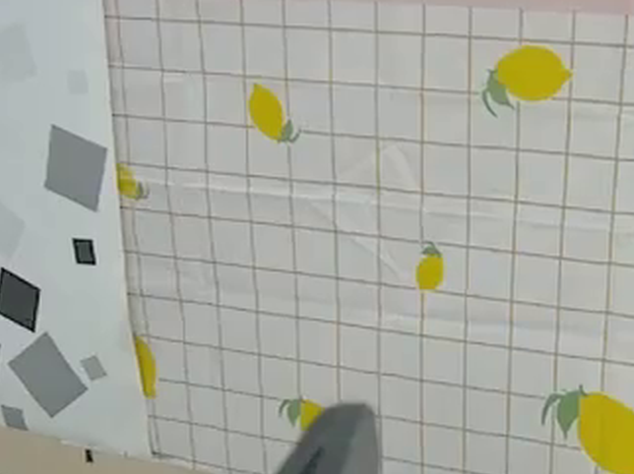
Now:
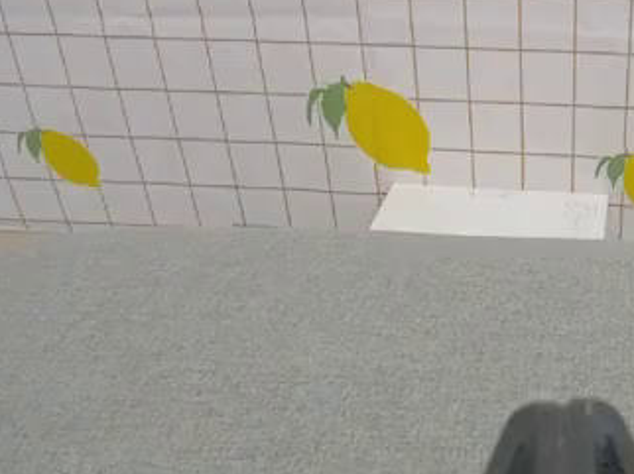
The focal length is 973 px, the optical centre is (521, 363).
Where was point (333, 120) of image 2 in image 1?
[565, 424]
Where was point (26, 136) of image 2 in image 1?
[288, 404]
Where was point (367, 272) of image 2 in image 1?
out of view
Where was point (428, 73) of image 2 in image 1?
out of view
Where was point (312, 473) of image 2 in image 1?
out of view
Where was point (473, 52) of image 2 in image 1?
out of view
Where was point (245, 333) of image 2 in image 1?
out of view
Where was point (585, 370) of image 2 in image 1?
out of view
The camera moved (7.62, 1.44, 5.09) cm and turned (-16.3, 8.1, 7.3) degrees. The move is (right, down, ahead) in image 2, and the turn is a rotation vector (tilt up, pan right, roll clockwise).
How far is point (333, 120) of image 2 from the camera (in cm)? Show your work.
In image 1: (565, 424)
Lens distortion: small
Without the rotation = (565, 424) rotated by (16.3, -8.1, -7.3) degrees = (415, 146)
Disparity in x = 415 - 333 = 82 px
Pixels from centre = 415 - 521 = -106 px
Depth = (focal length * move right - pixels from centre * move ahead) / disparity = (973 * 7.62 - (-106) * 5.09) / 82 = (7414.26 - (-539.54)) / 82 = 7953.8 / 82 = 97.0 cm
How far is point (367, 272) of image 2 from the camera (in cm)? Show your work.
In image 1: out of view, so can't triangulate
Depth: about 43.2 cm
